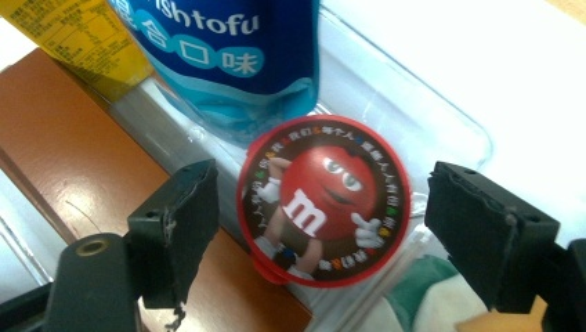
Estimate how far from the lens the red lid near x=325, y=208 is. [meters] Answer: Approximately 0.08 m.
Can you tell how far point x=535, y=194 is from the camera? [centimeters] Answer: Approximately 19 cm.
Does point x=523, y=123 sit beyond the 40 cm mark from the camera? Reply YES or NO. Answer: NO.
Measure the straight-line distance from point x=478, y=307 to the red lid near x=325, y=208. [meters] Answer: Approximately 0.12 m.
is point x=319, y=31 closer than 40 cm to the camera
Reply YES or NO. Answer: YES.
